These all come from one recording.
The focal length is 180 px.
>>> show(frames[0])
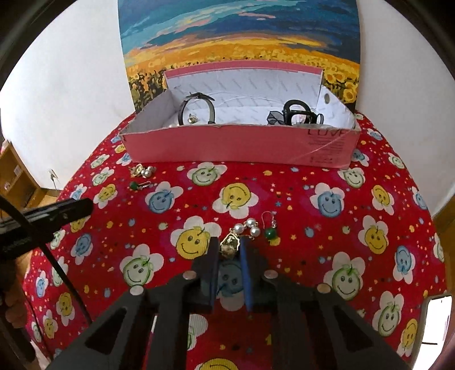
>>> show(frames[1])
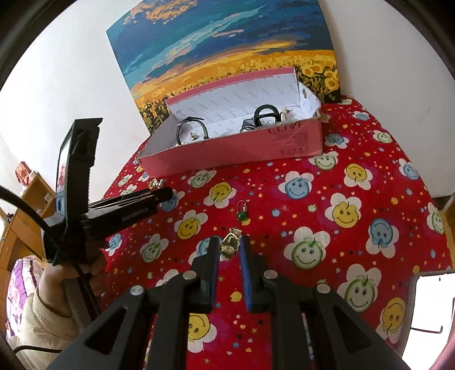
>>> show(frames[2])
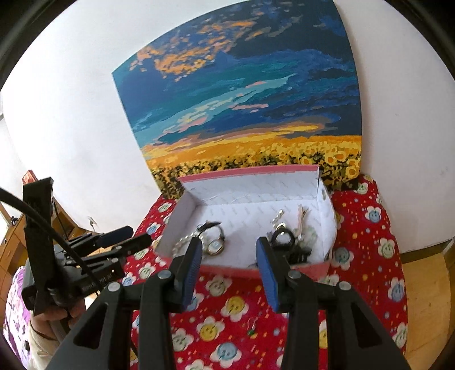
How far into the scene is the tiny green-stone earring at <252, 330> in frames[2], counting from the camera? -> 18.1 cm.
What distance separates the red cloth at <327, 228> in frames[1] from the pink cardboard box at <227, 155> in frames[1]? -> 14.5 cm.
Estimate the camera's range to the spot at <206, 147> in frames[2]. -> 34.5 cm.
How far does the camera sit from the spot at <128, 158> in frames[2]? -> 50.0 cm.
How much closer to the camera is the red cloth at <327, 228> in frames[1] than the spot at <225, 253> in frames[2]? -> 15.4 cm.
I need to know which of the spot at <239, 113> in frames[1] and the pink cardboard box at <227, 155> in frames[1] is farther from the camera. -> The spot at <239, 113> in frames[1].
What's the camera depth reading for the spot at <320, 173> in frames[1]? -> 17.4 cm.
